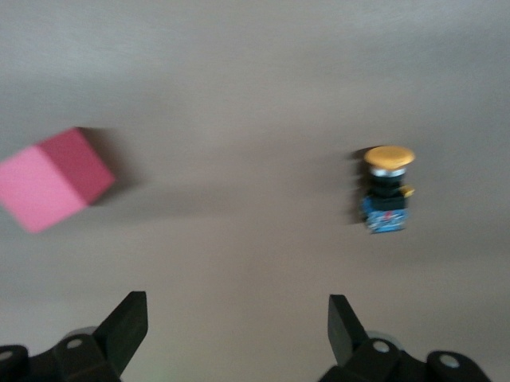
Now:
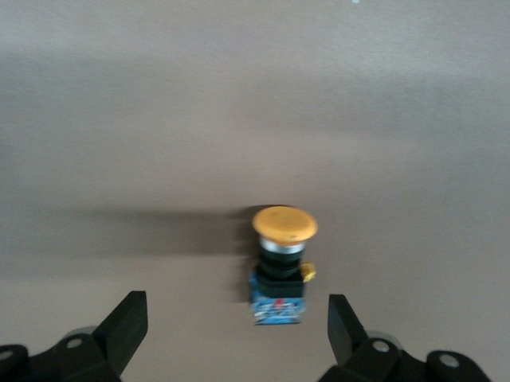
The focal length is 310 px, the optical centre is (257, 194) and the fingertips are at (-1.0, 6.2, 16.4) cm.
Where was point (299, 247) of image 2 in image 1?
[402, 170]
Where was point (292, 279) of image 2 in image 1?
[397, 196]
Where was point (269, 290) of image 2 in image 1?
[380, 205]
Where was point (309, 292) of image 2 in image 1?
[410, 204]
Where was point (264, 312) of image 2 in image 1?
[378, 223]
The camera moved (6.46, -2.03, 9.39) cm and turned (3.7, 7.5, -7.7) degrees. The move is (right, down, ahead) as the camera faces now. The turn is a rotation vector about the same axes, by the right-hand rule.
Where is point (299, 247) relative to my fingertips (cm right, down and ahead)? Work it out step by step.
In image 1: (402, 170)
Lens distortion: small
Without the rotation = (402, 170) rotated by (-3.7, -7.5, 7.7) degrees = (356, 207)
Shift in x = 356 - 299 = 57 px
Pixels from centre = 356 - 257 = 99 px
Depth = (focal length · move right - pixels from centre · move ahead) / shift = (310 · 6.46 - 99 · 9.39) / 57 = (2002.6 - 929.61) / 57 = 1072.99 / 57 = 18.8 cm
Right of the camera = (x - centre x) · depth / focal length = (299 - 257) · 18.8 / 310 = 2.5 cm
Down from the camera = (y - centre y) · depth / focal length = (247 - 194) · 18.8 / 310 = 3.2 cm
From the fingertips = (right, down, depth) - fingertips = (2.5, 3.2, 18.8) - (-1.0, 6.2, 16.4) = (3.5, -3.0, 2.4) cm
Between the fingers? no
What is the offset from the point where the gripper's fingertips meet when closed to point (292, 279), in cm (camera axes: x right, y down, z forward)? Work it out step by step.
In image 1: (397, 196)
Lens distortion: small
Without the rotation = (397, 196) rotated by (-3.7, -7.5, 7.7) degrees = (348, 231)
Shift in x = 348 - 292 = 56 px
Pixels from centre = 348 - 257 = 91 px
Depth = (focal length · move right - pixels from centre · move ahead) / shift = (310 · 6.46 - 91 · 9.39) / 56 = (2002.6 - 854.49) / 56 = 1148.11 / 56 = 20.5 cm
Right of the camera = (x - centre x) · depth / focal length = (292 - 257) · 20.5 / 310 = 2.3 cm
Down from the camera = (y - centre y) · depth / focal length = (279 - 194) · 20.5 / 310 = 5.6 cm
From the fingertips = (right, down, depth) - fingertips = (2.3, 5.6, 20.5) - (-1.0, 6.2, 16.4) = (3.3, -0.6, 4.1) cm
Between the fingers? no
